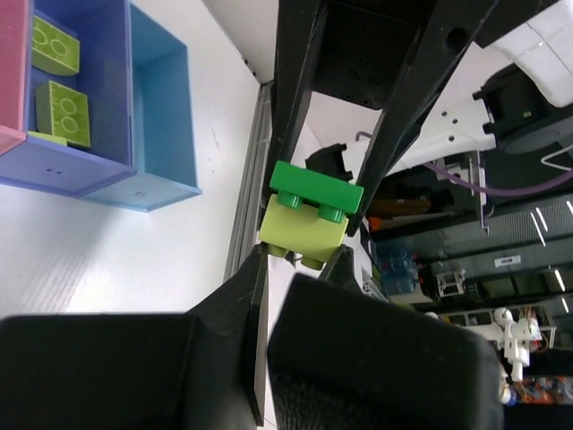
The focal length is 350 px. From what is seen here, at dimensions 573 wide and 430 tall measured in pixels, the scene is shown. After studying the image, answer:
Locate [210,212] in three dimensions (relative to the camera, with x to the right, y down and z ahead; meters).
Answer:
(-0.098, -0.007, 0.454)

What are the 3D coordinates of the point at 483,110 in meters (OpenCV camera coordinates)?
(0.236, -0.129, 0.416)

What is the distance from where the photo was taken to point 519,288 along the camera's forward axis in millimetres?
4206

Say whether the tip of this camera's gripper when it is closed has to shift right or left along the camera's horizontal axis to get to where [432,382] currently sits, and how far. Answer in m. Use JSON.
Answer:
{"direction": "right", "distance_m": 0.019}

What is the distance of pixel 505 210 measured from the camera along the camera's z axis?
12.765ft

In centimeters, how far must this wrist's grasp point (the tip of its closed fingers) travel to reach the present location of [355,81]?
9.7

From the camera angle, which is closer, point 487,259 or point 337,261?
point 337,261

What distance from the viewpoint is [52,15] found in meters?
0.306

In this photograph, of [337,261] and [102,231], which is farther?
[102,231]

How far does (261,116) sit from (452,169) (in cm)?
55.5

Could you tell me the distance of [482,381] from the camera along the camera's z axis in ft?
0.099

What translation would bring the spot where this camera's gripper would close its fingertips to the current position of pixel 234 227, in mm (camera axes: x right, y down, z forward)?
(-68, -3, 347)

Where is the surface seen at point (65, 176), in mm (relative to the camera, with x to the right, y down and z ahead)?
(-160, -31, 253)

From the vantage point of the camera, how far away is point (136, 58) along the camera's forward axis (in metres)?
0.372

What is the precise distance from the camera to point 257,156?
591mm

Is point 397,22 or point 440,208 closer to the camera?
point 397,22

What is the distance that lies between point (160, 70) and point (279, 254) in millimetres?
322

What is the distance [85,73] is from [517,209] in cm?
446.2

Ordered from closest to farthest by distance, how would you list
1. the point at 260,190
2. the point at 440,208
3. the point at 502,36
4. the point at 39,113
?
the point at 502,36 → the point at 39,113 → the point at 260,190 → the point at 440,208

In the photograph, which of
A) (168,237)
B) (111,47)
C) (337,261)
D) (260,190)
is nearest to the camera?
(337,261)

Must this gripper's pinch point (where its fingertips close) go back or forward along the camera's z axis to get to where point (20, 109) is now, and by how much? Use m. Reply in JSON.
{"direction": "forward", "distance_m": 0.055}

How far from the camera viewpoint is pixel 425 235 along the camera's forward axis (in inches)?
163.71

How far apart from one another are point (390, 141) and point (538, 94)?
1.203 ft

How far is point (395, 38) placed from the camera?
15.0cm

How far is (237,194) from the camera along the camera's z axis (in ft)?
1.713

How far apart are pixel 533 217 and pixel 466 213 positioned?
717 millimetres

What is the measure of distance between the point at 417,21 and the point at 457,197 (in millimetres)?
4211
